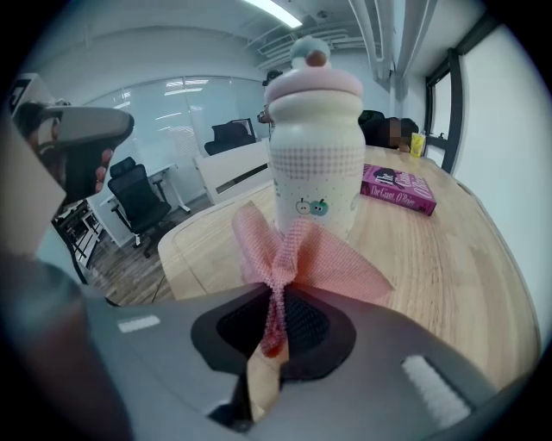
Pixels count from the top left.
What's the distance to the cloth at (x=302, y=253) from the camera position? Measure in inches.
4.0

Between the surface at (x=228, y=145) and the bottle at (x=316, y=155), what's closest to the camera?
bottle at (x=316, y=155)

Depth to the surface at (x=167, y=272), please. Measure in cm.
14.8

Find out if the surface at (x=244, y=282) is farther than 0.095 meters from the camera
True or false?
True.

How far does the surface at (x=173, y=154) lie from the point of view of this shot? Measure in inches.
71.4

